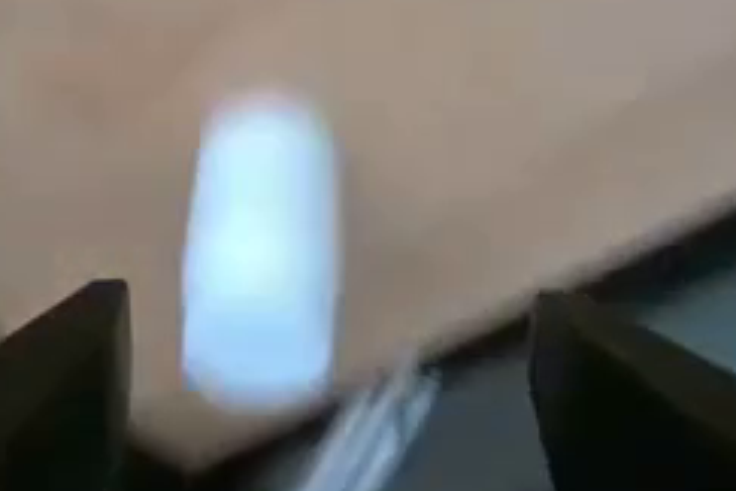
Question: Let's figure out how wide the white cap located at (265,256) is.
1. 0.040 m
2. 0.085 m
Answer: 1

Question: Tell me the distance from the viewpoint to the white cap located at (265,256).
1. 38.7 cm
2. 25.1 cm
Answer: 2

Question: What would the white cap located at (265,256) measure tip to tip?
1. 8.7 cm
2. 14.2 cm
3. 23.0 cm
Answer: 1

